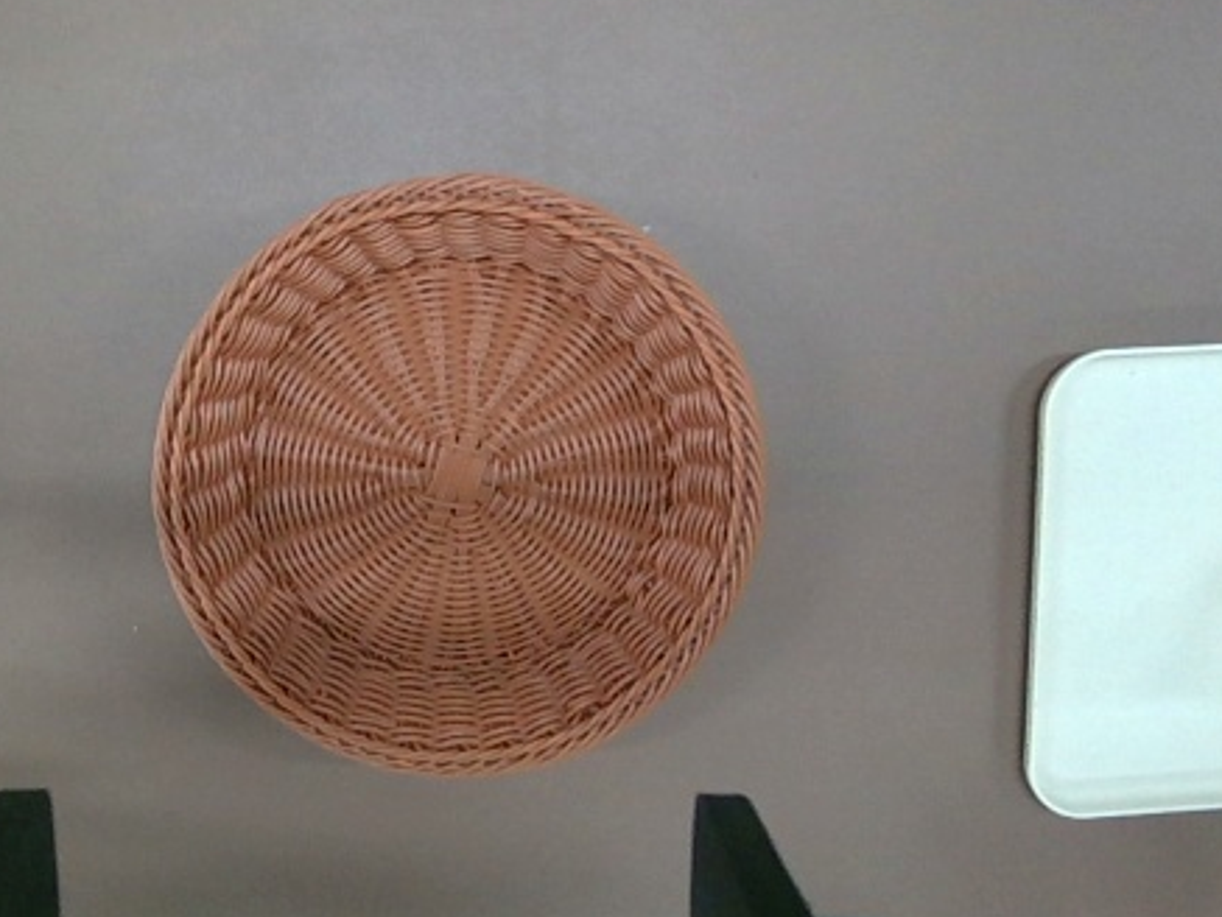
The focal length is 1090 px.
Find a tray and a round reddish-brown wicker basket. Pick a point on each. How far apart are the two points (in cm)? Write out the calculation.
Tray: at (1173, 448), depth ≈ 58.5 cm
Round reddish-brown wicker basket: at (459, 482), depth ≈ 56.3 cm
Gap in the image plane ≈ 38.7 cm
Depth gap = 58.5 - 56.3 = 2.2 cm
Total distance = sqrt(gap in the image plane^2 + depth gap^2) = sqrt(38.7^2 + 2.2^2) = 38.8 cm
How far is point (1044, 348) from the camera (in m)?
0.577
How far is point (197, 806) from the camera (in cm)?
60.4
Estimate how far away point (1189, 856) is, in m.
0.628
